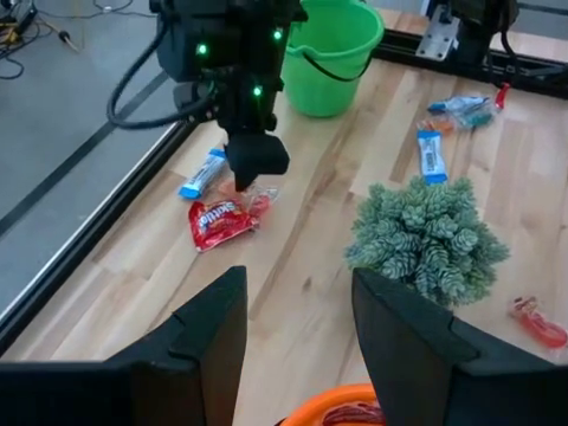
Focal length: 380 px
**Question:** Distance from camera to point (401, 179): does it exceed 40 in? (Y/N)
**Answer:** N

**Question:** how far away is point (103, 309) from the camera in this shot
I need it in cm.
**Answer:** 44.4

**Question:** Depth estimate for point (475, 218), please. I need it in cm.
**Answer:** 34.8

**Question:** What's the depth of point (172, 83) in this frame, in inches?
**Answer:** 83.4

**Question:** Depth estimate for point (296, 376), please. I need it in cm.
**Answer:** 39.8

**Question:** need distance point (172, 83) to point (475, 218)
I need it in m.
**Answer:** 2.074

